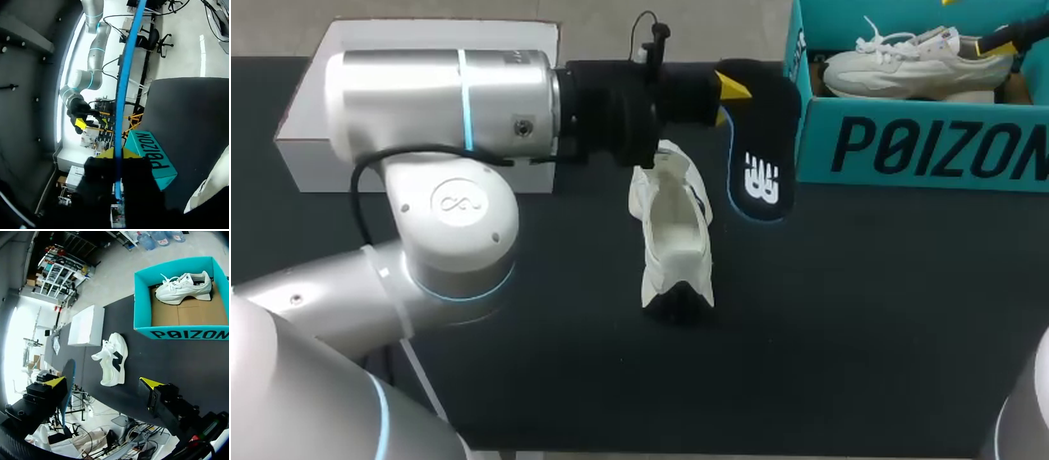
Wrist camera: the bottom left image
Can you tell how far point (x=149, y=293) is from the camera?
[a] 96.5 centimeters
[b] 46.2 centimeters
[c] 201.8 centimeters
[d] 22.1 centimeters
[b]
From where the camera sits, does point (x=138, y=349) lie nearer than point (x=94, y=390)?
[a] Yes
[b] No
[a]
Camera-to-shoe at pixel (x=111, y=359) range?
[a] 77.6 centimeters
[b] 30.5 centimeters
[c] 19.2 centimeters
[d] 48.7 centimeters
[d]
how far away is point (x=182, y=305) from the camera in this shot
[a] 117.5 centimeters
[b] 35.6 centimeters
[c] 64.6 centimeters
[b]
